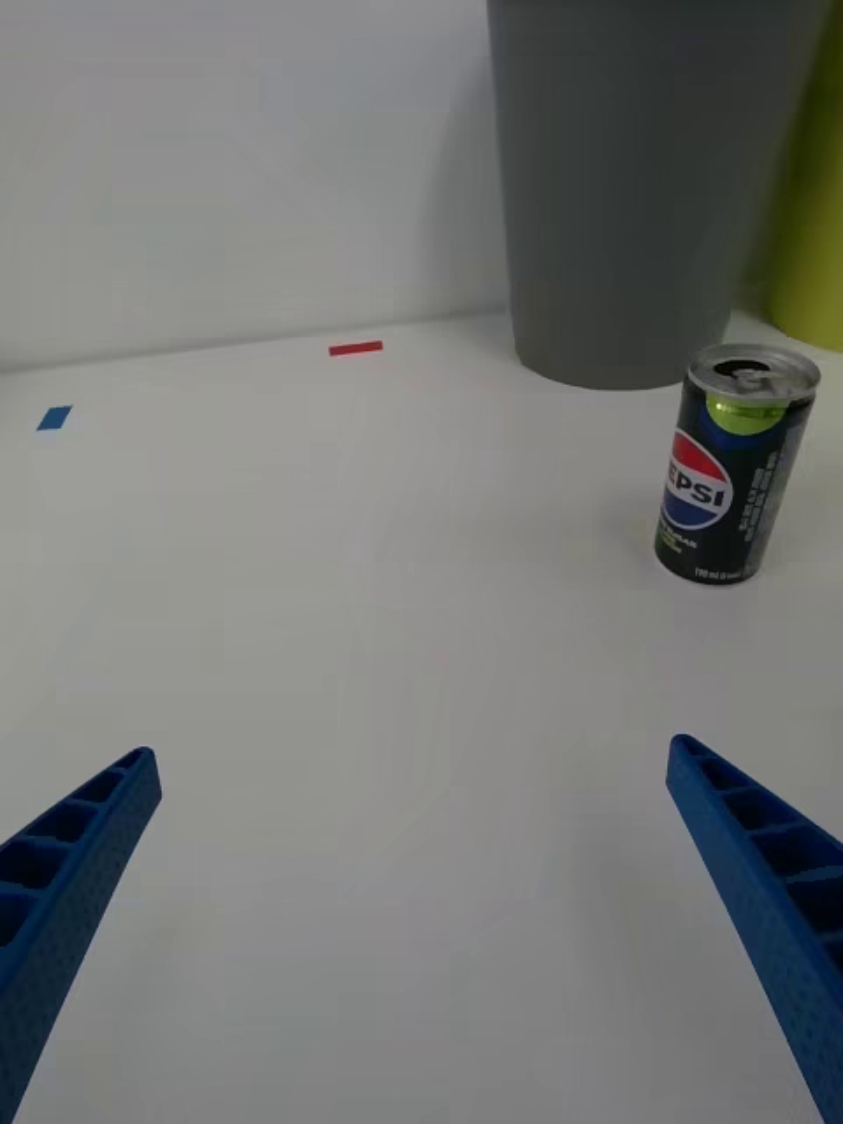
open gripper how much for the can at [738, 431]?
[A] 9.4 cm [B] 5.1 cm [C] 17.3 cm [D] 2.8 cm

[B] 5.1 cm

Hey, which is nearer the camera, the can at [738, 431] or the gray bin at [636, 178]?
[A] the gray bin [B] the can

[B] the can

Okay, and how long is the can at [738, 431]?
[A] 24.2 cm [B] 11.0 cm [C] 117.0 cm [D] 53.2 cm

[B] 11.0 cm

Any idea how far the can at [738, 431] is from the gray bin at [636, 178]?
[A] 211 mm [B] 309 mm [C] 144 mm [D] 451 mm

[A] 211 mm

